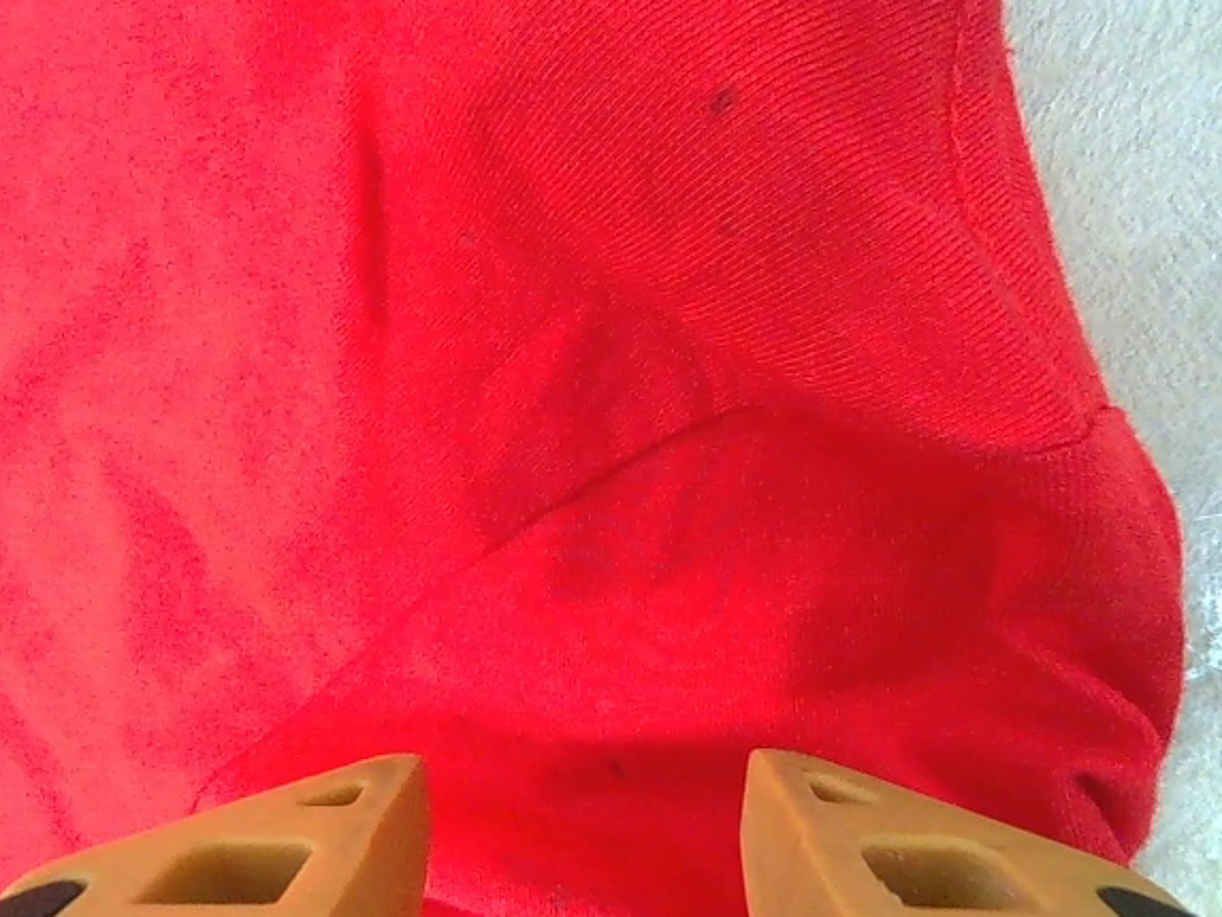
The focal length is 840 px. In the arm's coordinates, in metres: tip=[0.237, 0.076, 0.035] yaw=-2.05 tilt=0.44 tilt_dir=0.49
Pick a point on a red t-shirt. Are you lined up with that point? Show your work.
Red t-shirt: pixel (559, 389)
Spot straight below the gripper: (647, 705)
Gap right in the picture ≈ -0.011 m
Gap up in the picture ≈ 0.043 m
Picture right, in the arm's axes = (cos(yaw), sin(yaw)) = (cos(-2.05), sin(-2.05)) = (-0.461, -0.887)
Picture up, in the arm's axes = (-sin(yaw), cos(yaw)) = (0.887, -0.461)
Move = gap right × picture right + gap up × picture up = -0.011 × (-0.461, -0.887) + 0.043 × (0.887, -0.461) = (0.043, -0.010) m
Goal = tip + move = (0.237, 0.076) + (0.043, -0.010) = (0.280, 0.066) m
Length of the move = √(0.043² + (-0.010)²) = 0.044 m
Lined up (within 0.02 m)? 0.044 ≥ 0.02, so no
